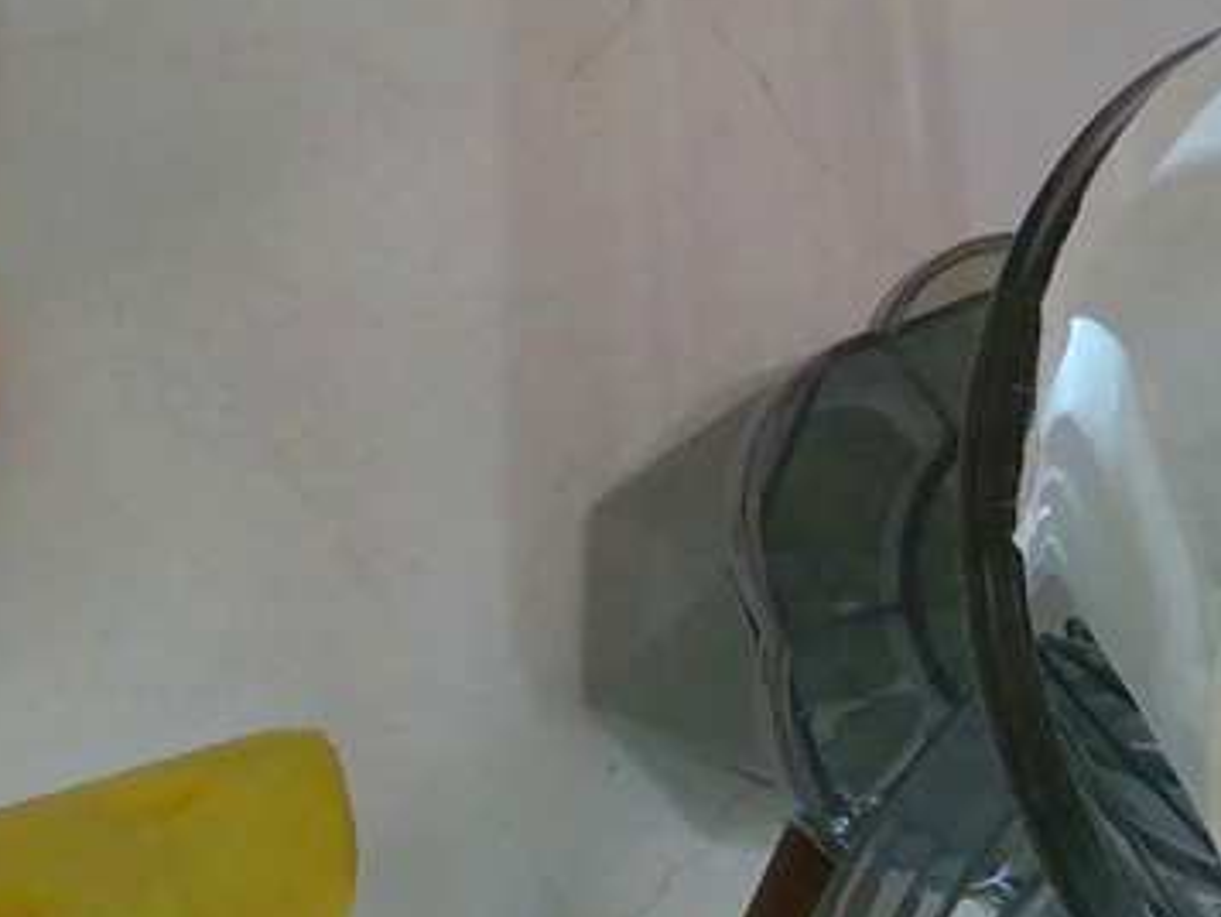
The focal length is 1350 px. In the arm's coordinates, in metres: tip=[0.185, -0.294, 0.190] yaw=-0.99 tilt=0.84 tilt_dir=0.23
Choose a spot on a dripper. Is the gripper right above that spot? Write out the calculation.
Dripper: pixel (1020, 473)
Spot straight below the gripper: (482, 769)
Gap right in the picture: about 0.015 m
Gap up in the picture: about 0.023 m
Picture right, in the arm's axes = (cos(yaw), sin(yaw)) = (cos(-0.99), sin(-0.99)) = (0.549, -0.836)
Picture up, in the arm's axes = (-sin(yaw), cos(yaw)) = (0.836, 0.549)
Move = gap right * picture right + gap up * picture up = 0.015 * (0.549, -0.836) + 0.023 * (0.836, 0.549) = (0.027, 0.000) m
Target = tip + move = (0.185, -0.294) + (0.027, 0.000) = (0.212, -0.294) m
Length of the move = sqrt(0.027^2 + 0.000^2) = 0.027 m
Lined up (within 0.02 m)? 0.027 >= 0.02, so no
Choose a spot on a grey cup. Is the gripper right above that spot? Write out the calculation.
Grey cup: pixel (795, 610)
Spot straight below the gripper: (482, 769)
Gap right in the picture: about 0.025 m
Gap up in the picture: about 0.020 m
Picture right, in the arm's axes = (cos(yaw), sin(yaw)) = (cos(-0.99), sin(-0.99)) = (0.549, -0.836)
Picture up, in the arm's axes = (-sin(yaw), cos(yaw)) = (0.836, 0.549)
Move = gap right * picture right + gap up * picture up = 0.025 * (0.549, -0.836) + 0.020 * (0.836, 0.549) = (0.030, -0.010) m
Target = tip + move = (0.185, -0.294) + (0.030, -0.010) = (0.215, -0.304) m
Length of the move = sqrt(0.030^2 + (-0.010)^2) = 0.032 m
Lined up (within 0.02 m)? 0.032 >= 0.02, so no
